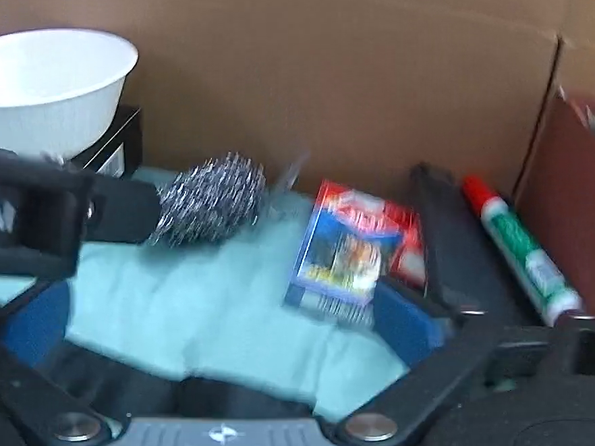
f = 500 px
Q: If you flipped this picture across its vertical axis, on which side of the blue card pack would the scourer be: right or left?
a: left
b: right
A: b
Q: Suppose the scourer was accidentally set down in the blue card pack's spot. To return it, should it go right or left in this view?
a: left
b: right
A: a
